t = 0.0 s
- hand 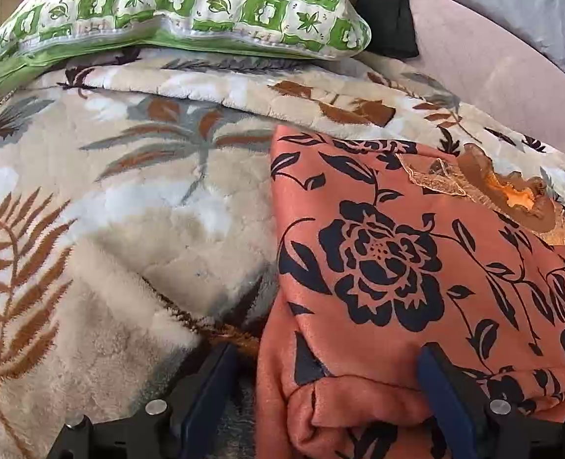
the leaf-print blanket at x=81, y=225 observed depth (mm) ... 143
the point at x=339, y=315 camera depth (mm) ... 111
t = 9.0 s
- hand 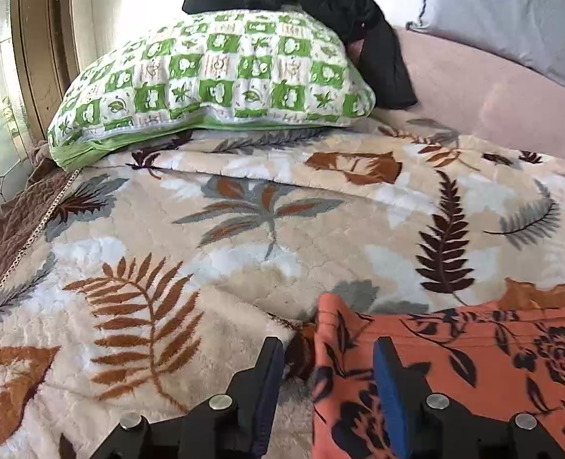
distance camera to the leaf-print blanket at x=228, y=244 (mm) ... 282
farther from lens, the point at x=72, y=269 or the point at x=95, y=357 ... point at x=72, y=269
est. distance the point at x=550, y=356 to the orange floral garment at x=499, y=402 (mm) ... 76
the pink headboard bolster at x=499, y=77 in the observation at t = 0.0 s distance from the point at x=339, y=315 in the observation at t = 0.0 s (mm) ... 504
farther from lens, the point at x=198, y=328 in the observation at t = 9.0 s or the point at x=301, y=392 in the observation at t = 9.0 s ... point at x=198, y=328 in the observation at t = 9.0 s
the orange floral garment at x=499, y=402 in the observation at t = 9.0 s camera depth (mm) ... 136
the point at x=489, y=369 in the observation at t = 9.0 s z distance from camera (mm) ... 157
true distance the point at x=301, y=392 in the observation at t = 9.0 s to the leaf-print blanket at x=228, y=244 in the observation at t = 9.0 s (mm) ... 153
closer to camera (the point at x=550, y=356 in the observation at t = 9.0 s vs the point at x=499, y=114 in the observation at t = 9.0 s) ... point at x=550, y=356 in the observation at t = 9.0 s
